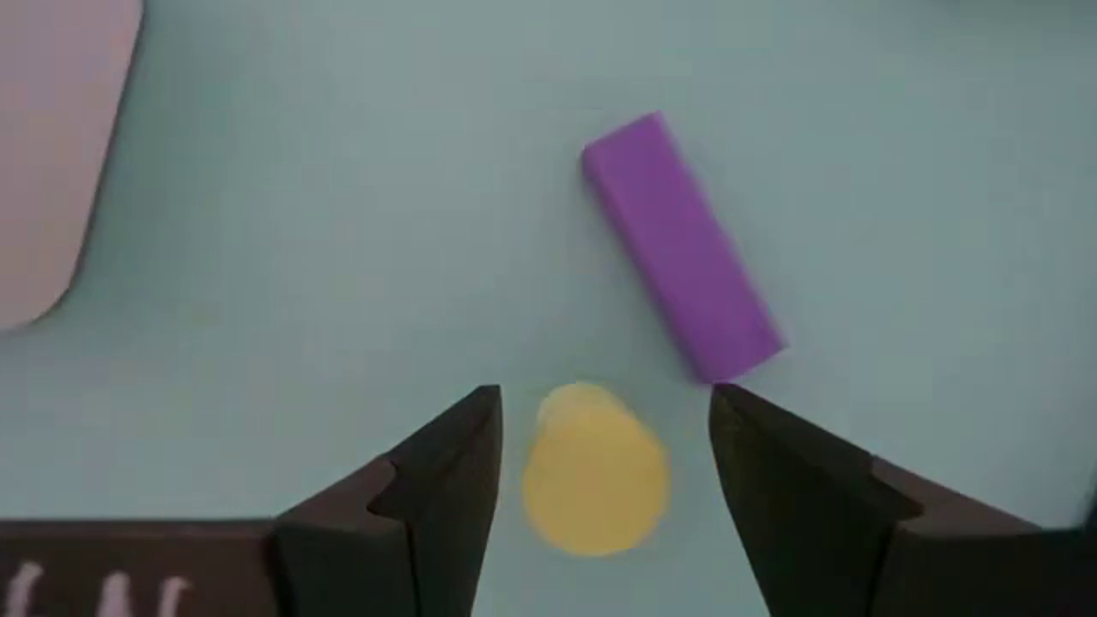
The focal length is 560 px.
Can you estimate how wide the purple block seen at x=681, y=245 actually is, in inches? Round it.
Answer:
1 inch or so.
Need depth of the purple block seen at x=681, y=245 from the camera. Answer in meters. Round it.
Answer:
Around 0.15 meters.
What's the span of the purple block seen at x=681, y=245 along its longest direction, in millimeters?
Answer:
Probably 74 millimeters.
